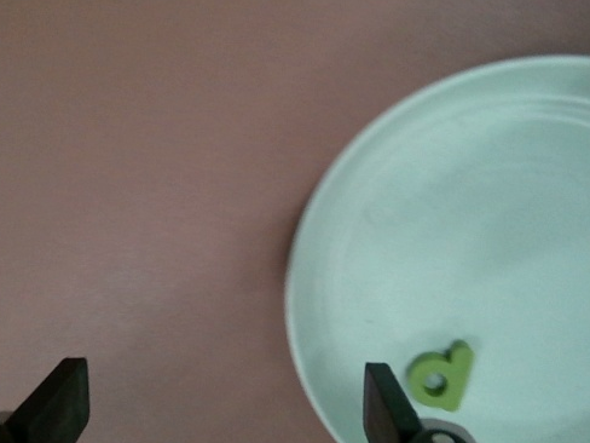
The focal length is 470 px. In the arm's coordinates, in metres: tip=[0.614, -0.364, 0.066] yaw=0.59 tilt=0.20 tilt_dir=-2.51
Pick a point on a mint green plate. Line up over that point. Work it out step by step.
Mint green plate: pixel (493, 228)
Spot straight below the gripper: (263, 318)
Offset right in the picture ≈ 0.103 m
Offset up in the picture ≈ 0.048 m
Picture right, in the arm's axes = (cos(yaw), sin(yaw)) = (cos(0.59), sin(0.59)) = (0.831, 0.556)
Picture up, in the arm's axes = (-sin(yaw), cos(yaw)) = (-0.556, 0.831)
Move = offset right · picture right + offset up · picture up = 0.103 · (0.831, 0.556) + 0.048 · (-0.556, 0.831) = (0.059, 0.097) m
Target = tip + move = (0.614, -0.364) + (0.059, 0.097) = (0.673, -0.267) m
Length of the move = √(0.059² + 0.097²) = 0.114 m
Lined up to begin with (within 0.02 m)? 0.114 ≥ 0.02, so no
